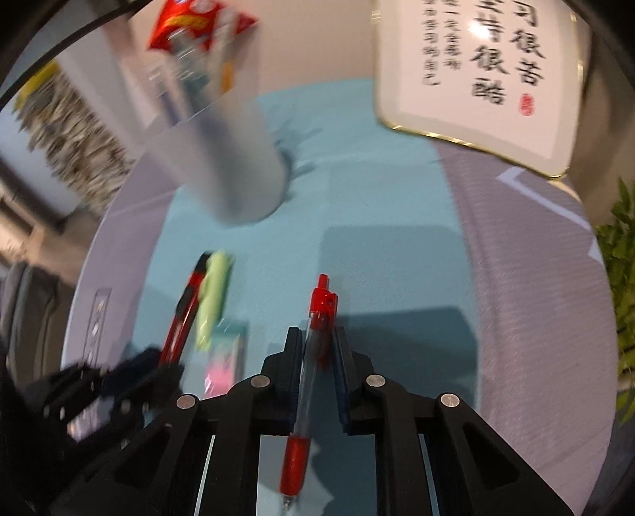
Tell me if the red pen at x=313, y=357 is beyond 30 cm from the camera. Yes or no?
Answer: No.
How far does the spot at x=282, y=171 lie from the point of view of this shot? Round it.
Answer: Around 17 cm.
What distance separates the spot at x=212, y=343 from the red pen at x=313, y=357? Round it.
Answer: Around 6 cm.
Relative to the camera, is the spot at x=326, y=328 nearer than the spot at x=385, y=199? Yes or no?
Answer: Yes.
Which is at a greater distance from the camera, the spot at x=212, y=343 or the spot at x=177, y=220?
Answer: The spot at x=177, y=220.
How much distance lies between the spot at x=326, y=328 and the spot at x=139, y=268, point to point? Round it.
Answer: Around 19 cm.
